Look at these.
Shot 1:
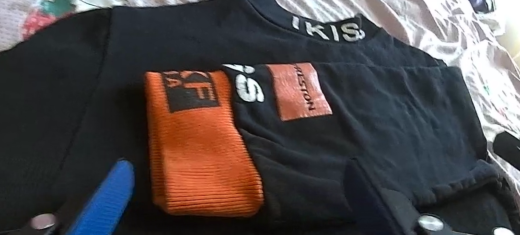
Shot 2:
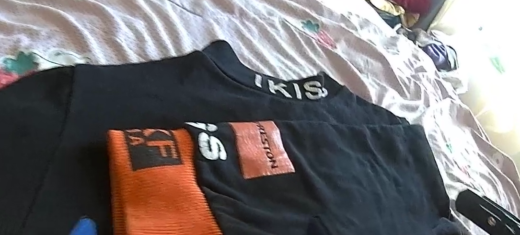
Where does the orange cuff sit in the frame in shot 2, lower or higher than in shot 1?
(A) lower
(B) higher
(A) lower

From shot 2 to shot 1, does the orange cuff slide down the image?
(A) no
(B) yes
(A) no

